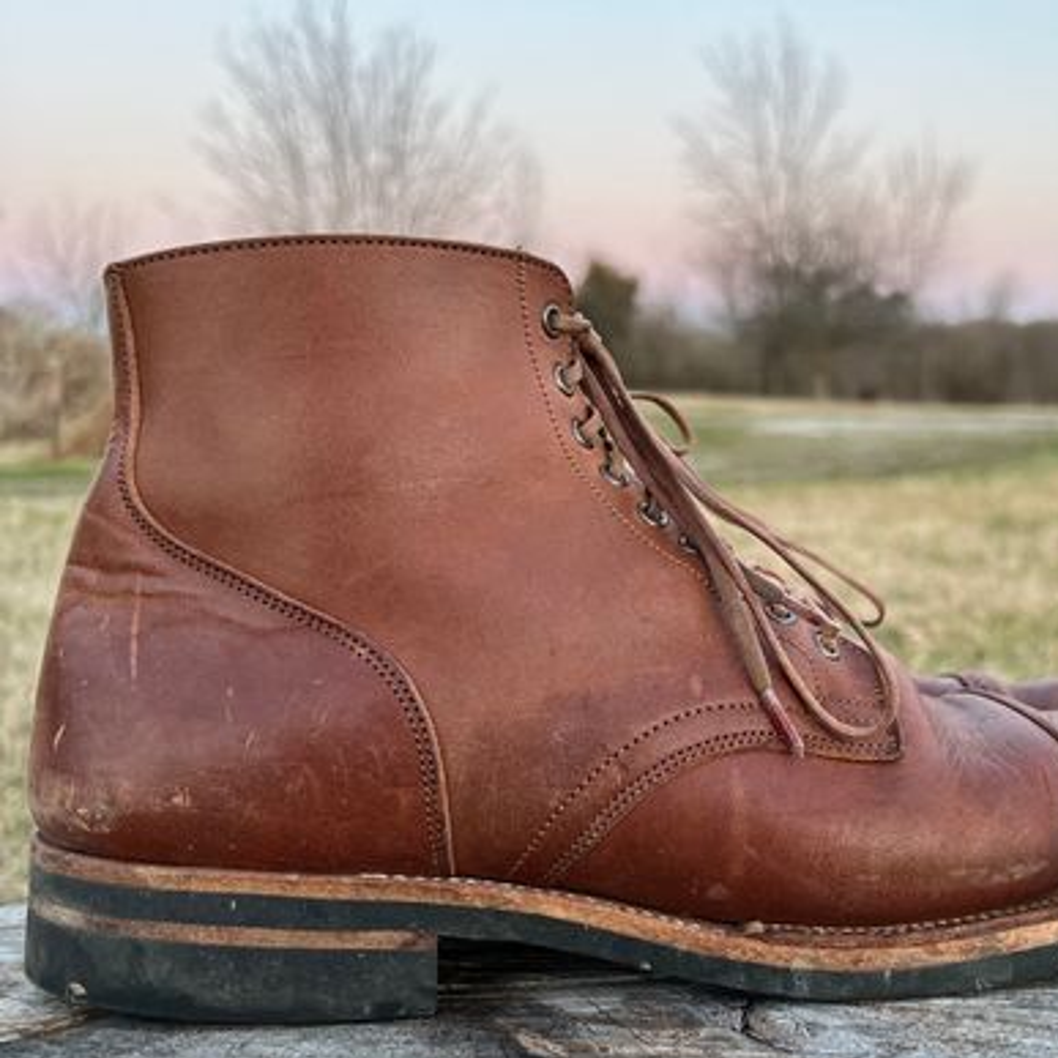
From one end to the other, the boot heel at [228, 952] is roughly 0.093 m.
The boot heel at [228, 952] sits 0.565 m from the camera.
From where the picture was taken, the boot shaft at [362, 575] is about 0.576 m away.
